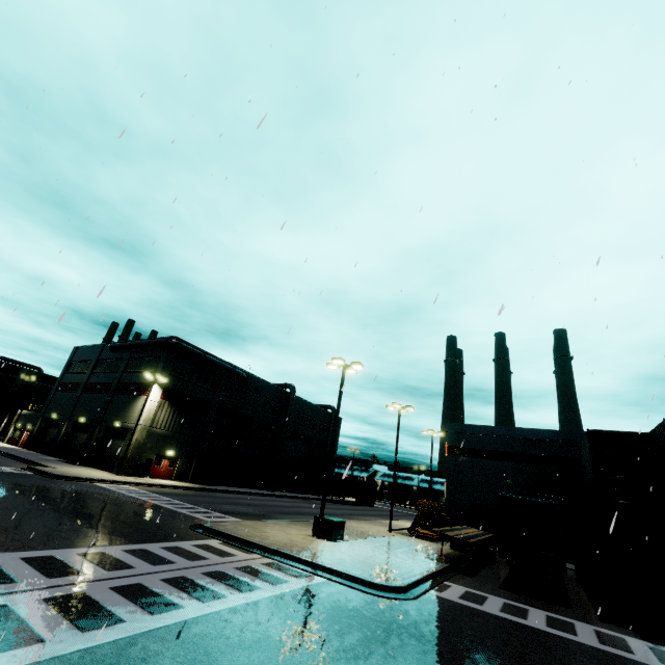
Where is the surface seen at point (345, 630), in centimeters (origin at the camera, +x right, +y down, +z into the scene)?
(32, 723, 808)

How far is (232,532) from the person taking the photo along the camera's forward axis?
50.9ft

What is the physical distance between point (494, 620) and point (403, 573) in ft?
12.4

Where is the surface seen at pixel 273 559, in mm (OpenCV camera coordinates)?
(-2319, 8967, 13133)

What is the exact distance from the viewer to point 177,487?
32.2m

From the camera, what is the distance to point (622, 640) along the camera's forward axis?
36.2ft

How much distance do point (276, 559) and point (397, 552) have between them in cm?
828

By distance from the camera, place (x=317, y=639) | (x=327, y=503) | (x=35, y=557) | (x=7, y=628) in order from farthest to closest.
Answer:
(x=327, y=503)
(x=35, y=557)
(x=317, y=639)
(x=7, y=628)

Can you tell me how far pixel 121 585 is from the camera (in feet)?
27.3

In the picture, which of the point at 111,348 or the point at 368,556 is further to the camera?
the point at 111,348

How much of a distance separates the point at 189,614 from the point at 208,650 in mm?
1608

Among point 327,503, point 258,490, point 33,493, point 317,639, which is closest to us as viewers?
point 317,639

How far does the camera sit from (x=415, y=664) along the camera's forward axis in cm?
704

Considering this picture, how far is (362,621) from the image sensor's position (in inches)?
344

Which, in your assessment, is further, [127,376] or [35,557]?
[127,376]

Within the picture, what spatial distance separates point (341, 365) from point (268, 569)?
39.6 ft

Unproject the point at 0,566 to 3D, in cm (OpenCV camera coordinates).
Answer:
(-814, 574, 815)

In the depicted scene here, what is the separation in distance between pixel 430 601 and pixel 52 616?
1090 cm

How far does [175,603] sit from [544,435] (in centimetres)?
3507

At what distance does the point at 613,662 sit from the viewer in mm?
9062

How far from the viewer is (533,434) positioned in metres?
33.1

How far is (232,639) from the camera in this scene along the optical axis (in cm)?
673

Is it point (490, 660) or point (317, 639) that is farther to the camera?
point (490, 660)
